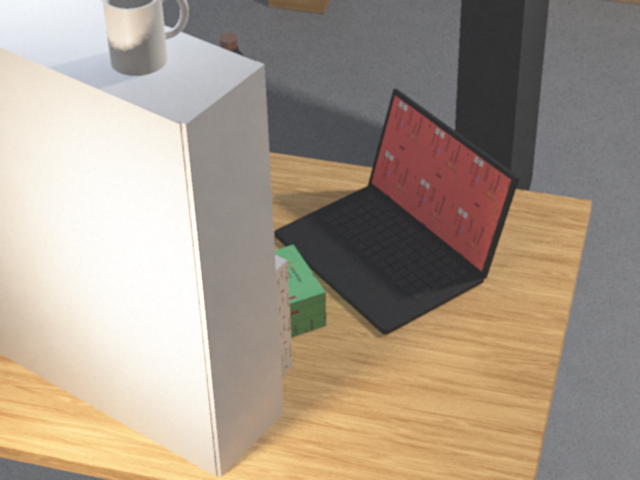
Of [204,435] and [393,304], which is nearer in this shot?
[204,435]

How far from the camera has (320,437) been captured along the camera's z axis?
2.143 metres

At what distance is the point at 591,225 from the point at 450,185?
1364 mm

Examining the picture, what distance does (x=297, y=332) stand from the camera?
7.552 ft

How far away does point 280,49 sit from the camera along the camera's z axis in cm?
433.8

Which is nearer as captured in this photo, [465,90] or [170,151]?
[170,151]

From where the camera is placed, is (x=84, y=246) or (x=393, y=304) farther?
(x=393, y=304)

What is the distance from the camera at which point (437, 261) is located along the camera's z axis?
2417 millimetres

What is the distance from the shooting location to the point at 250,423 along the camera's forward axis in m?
2.103

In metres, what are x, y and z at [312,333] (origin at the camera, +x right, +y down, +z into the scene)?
(-0.012, 0.150, 2.311)

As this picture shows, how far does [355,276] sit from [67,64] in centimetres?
76.9

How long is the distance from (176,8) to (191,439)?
266.9 centimetres

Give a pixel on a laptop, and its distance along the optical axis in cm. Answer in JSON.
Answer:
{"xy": [409, 222], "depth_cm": 249.7}

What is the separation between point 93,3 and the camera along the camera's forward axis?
1.888 m

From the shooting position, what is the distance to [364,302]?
7.696ft

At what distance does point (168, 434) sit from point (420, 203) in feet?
2.108

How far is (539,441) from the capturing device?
2.128 m

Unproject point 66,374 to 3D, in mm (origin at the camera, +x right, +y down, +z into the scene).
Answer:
(-386, 205, 2194)
